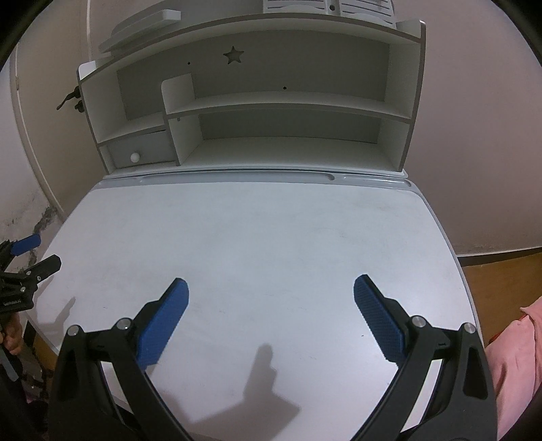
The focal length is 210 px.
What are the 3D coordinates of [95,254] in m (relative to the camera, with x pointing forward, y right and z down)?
(0.246, -0.292, 0.053)

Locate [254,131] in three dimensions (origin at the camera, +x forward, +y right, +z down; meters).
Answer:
(0.497, -0.046, -0.231)

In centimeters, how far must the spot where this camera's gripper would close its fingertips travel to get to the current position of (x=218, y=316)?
10.2

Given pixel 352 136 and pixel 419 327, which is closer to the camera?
pixel 419 327

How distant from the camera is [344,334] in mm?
171

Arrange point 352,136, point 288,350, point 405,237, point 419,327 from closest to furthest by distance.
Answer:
point 419,327 < point 288,350 < point 405,237 < point 352,136

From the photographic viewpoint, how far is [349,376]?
140mm

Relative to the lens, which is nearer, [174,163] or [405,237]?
[405,237]

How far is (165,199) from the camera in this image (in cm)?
33.3

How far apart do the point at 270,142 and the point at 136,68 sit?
449 mm

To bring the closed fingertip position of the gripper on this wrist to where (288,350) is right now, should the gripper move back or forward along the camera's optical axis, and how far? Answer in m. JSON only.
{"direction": "forward", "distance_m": 0.036}

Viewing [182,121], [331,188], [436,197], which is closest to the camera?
[331,188]

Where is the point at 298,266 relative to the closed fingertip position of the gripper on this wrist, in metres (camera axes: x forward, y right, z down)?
(0.103, 0.028, 0.014)

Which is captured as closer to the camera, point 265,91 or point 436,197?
point 265,91

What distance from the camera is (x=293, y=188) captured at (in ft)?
1.112

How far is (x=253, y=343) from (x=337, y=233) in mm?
172

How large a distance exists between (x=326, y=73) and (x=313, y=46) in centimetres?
7.4

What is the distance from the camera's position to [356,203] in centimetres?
30.8

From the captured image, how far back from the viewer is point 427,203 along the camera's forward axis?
301 mm

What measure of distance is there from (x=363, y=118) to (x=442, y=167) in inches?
14.38

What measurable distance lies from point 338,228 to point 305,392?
20.5 cm

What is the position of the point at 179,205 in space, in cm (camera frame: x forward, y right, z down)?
(32.1, -15.4, -2.7)

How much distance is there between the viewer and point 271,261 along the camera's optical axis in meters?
0.239

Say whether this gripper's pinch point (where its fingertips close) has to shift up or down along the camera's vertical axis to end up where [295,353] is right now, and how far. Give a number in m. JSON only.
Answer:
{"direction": "down", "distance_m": 0.084}

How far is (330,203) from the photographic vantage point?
1.013 ft

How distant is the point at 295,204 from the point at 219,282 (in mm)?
159

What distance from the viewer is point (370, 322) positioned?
8.6cm
